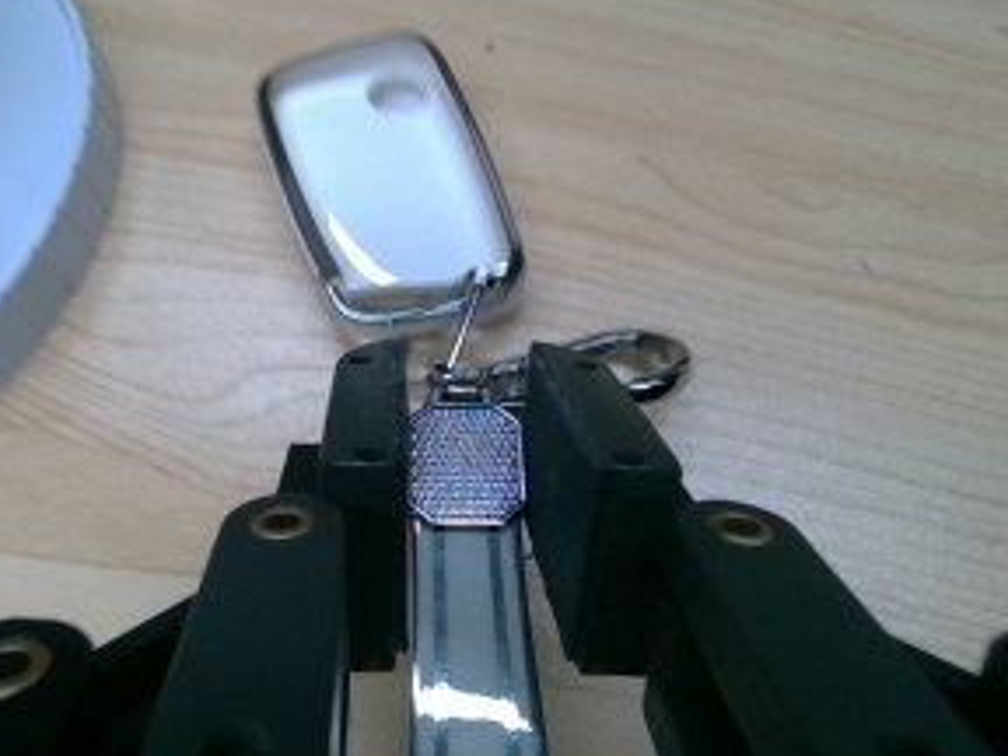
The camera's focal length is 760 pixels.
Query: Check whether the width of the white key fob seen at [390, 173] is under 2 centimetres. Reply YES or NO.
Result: NO.
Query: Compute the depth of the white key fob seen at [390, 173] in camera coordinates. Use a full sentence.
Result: From the lens, the white key fob seen at [390, 173] is about 14.7 centimetres away.
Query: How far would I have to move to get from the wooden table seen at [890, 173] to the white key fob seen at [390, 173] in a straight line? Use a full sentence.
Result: The white key fob seen at [390, 173] lies at a distance from the wooden table seen at [890, 173] of about 10.4 centimetres.
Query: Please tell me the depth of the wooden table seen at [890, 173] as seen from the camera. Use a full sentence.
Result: The estimated depth of the wooden table seen at [890, 173] from the camera is 15.6 centimetres.
